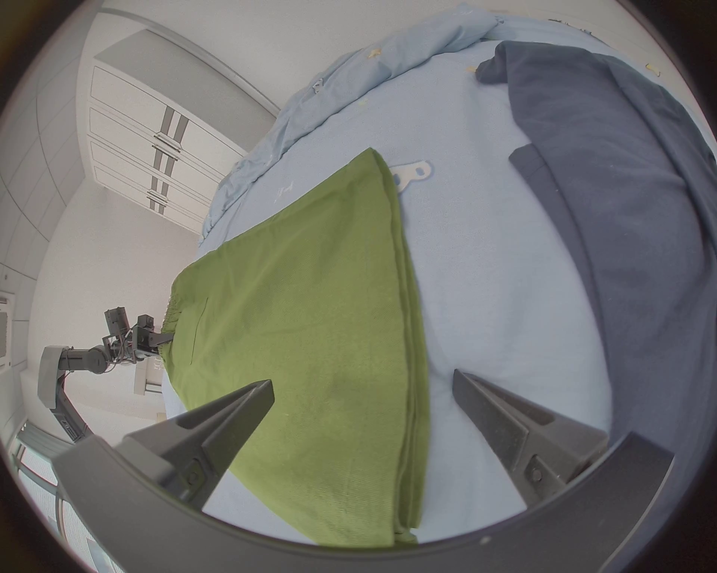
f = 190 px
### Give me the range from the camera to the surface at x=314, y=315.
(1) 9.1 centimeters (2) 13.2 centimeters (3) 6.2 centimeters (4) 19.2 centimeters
2

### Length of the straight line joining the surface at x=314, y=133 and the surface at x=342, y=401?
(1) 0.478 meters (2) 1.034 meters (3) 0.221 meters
1

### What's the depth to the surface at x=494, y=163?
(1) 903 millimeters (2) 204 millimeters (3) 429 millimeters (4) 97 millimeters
4

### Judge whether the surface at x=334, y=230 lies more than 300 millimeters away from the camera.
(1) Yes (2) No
2

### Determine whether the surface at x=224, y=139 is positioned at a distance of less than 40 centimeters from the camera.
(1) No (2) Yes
1

